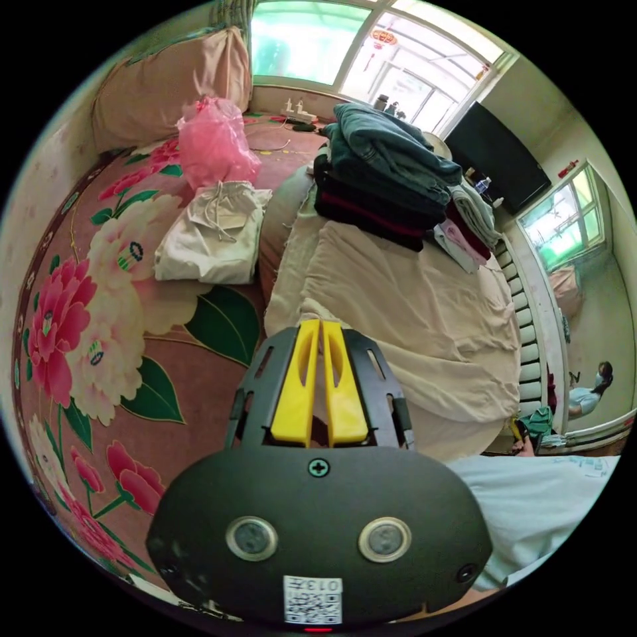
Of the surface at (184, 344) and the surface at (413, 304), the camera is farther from the surface at (413, 304).
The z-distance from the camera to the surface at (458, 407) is 40 centimeters.
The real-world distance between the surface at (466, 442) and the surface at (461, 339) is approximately 32 centimeters.
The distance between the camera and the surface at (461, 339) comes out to 46 centimeters.
